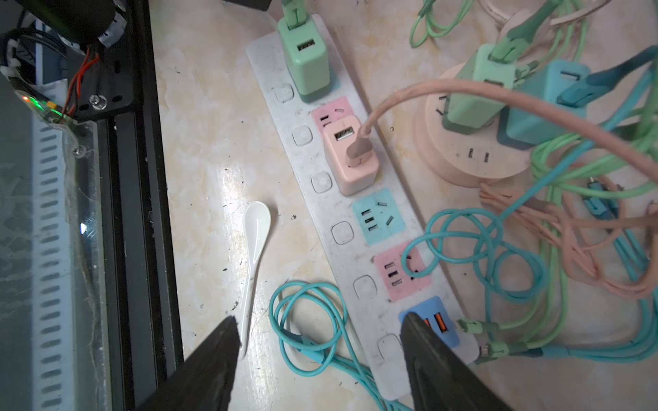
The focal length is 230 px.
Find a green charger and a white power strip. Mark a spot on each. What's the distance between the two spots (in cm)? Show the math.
Green charger: at (305, 47), depth ≈ 16.4 cm
White power strip: at (375, 310), depth ≈ 17.2 cm
Gap across the image ≈ 18.6 cm
Depth gap = 17.2 - 16.4 = 0.8 cm
Straight-line distance = √(gap across the image² + depth gap²) = √(18.6² + 0.8²) = 18.6 cm
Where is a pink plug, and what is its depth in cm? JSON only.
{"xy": [355, 178], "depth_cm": 14.3}
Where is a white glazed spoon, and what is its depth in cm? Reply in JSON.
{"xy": [257, 216], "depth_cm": 20.7}
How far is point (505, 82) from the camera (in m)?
0.150
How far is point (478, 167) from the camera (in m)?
0.187
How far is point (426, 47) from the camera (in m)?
0.240
